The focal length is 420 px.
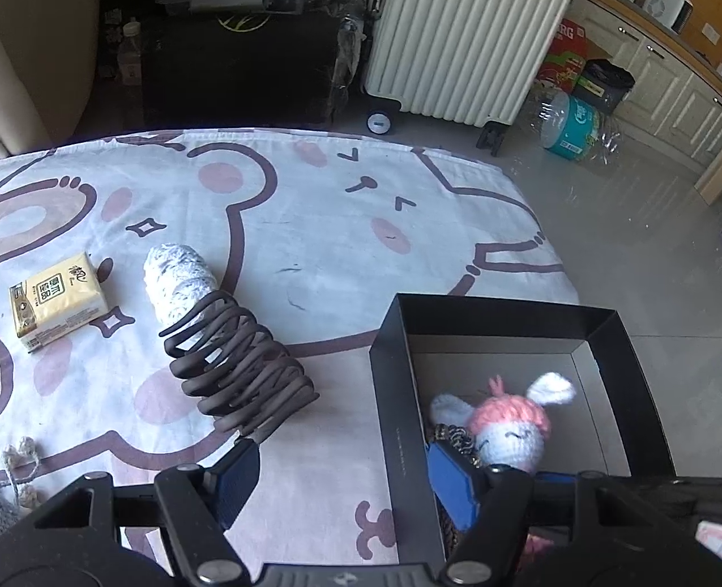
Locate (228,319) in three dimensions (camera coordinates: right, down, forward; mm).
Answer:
(-80, 15, 246)

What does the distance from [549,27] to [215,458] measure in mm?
912

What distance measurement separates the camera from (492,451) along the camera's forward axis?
231 mm

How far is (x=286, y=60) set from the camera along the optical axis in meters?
0.652

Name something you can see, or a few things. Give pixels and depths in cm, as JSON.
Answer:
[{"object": "dark coil rack", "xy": [238, 368], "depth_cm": 23.2}, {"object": "white suitcase", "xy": [459, 28], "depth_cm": 68.1}, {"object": "bunny", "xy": [510, 430], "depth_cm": 23.2}, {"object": "white yarn roll", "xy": [179, 277], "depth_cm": 26.4}, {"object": "tiled floor", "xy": [657, 254], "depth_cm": 89.2}, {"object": "yellow tissue pack", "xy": [57, 294], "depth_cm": 24.9}]

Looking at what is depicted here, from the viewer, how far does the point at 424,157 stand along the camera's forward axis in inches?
18.86

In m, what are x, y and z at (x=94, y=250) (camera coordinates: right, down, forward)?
(-0.225, -0.044, 0.310)

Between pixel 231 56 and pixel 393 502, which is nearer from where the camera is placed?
pixel 393 502

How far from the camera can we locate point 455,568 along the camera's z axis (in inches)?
2.20

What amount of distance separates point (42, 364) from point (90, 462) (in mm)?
87

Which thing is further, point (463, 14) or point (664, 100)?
point (664, 100)

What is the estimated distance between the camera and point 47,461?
0.656 ft

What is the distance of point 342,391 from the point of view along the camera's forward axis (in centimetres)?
28.1

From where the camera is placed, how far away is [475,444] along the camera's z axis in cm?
24.3

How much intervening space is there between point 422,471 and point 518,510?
134 mm

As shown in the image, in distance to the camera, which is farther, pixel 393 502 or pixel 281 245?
pixel 281 245

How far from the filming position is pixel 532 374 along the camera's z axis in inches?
12.80

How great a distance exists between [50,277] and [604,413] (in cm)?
45.4
